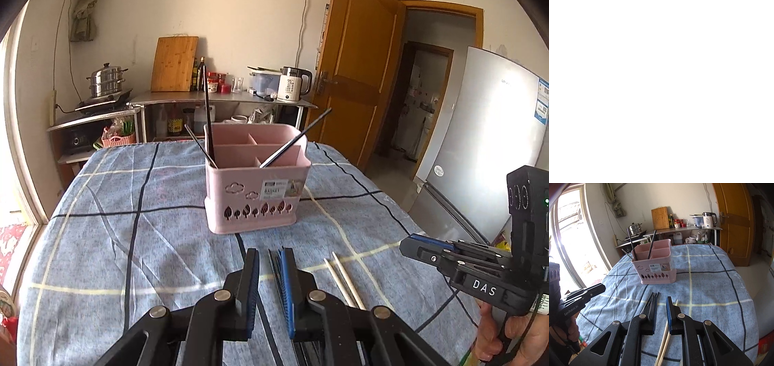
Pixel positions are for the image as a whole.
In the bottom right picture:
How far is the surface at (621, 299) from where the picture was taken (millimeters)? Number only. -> 315
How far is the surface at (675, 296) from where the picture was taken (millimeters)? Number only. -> 272
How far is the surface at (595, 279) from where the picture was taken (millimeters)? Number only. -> 2221
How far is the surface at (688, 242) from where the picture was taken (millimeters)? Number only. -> 1413
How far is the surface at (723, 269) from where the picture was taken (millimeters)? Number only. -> 301
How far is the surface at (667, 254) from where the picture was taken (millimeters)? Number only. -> 304
